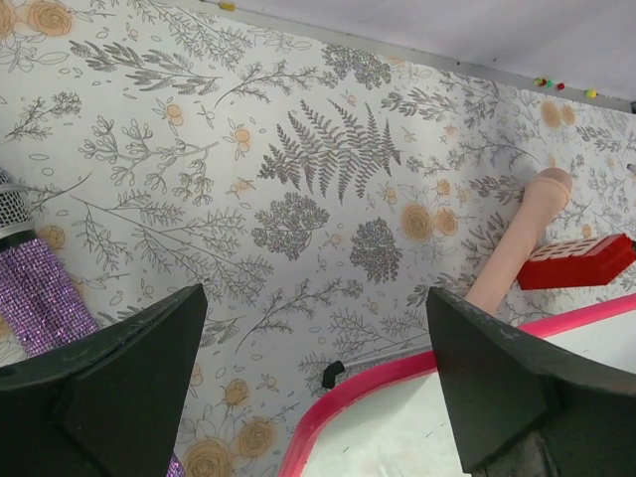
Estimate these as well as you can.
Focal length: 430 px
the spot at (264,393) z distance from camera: 33.9 centimetres
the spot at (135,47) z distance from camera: 33.7 centimetres
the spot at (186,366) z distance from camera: 13.2 centimetres
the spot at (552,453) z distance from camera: 7.0 centimetres
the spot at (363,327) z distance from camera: 38.9 centimetres
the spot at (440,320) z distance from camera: 13.4 centimetres
